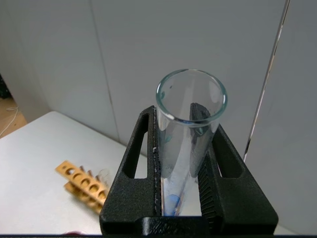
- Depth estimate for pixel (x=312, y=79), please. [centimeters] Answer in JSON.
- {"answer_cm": 30.3}
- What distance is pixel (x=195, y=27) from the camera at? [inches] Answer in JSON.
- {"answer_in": 14.5}
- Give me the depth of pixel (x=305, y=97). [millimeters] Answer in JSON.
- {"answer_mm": 320}
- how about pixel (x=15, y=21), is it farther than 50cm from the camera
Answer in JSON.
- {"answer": true}
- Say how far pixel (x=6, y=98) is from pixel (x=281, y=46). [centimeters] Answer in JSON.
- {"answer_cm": 308.4}
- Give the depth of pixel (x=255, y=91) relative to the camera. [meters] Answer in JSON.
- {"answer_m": 0.361}
